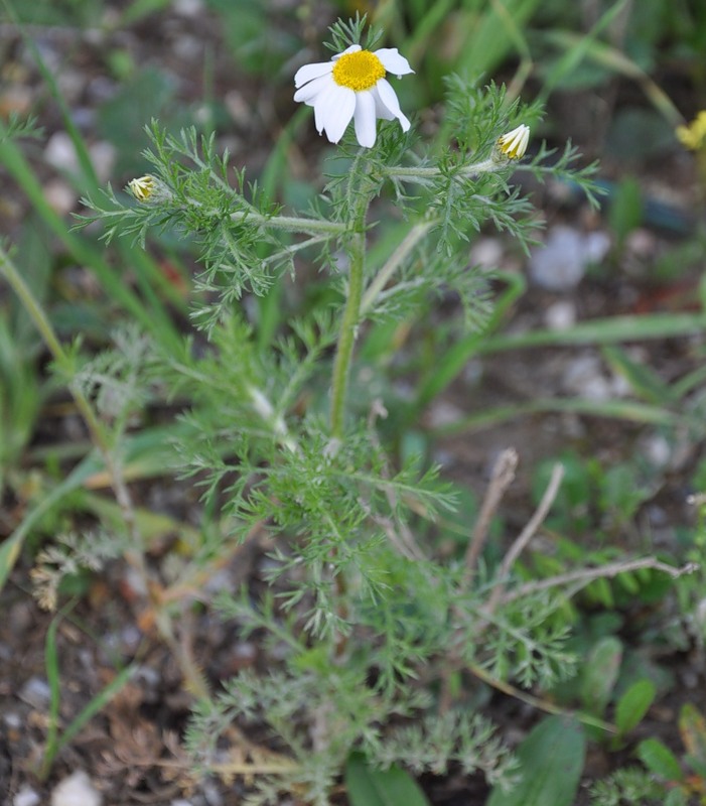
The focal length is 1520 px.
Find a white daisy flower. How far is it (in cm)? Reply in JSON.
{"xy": [353, 92], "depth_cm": 35.4}
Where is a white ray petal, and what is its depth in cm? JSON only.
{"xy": [337, 111], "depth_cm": 35.3}
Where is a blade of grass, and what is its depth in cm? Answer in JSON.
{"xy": [573, 408], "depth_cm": 57.2}
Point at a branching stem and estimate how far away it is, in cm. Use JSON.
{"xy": [348, 314], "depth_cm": 40.3}
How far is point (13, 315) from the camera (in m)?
0.567
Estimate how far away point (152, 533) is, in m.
0.528
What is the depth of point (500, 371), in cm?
61.0
